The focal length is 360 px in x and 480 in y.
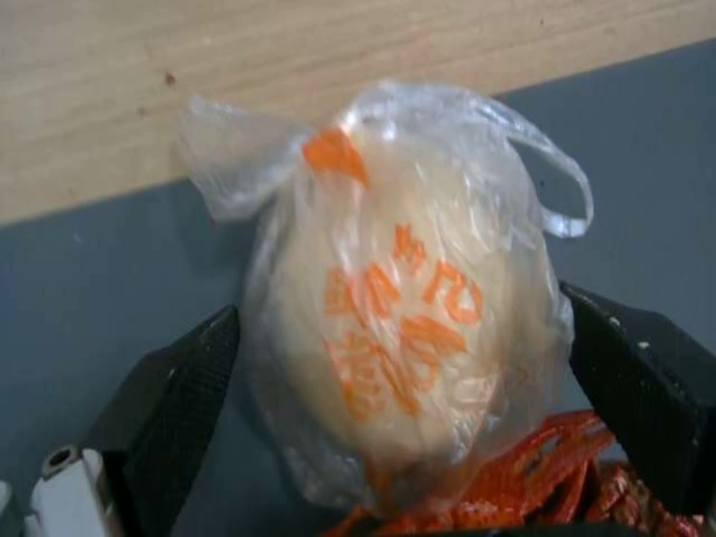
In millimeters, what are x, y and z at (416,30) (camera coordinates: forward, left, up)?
(212, -35, 106)

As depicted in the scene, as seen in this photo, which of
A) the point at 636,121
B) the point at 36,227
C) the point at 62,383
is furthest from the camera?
the point at 636,121

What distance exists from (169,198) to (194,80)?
6.1 cm

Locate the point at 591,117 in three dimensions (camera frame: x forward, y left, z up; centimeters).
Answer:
(18.7, -12.2, 6.0)

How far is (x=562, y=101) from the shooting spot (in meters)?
0.191

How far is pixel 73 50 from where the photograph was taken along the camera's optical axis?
0.194 metres

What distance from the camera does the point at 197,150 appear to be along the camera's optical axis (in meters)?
0.168

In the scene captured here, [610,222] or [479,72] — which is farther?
[479,72]

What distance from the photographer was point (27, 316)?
0.144 metres

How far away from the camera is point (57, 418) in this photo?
130 mm

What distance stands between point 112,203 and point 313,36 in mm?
126

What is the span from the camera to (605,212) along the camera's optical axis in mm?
165

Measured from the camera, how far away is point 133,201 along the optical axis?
0.164 metres

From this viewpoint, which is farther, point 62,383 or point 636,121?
point 636,121

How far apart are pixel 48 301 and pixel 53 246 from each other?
0.066 ft

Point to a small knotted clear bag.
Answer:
[403, 312]

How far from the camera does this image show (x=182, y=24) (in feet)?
0.697

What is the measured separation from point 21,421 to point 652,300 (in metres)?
0.246
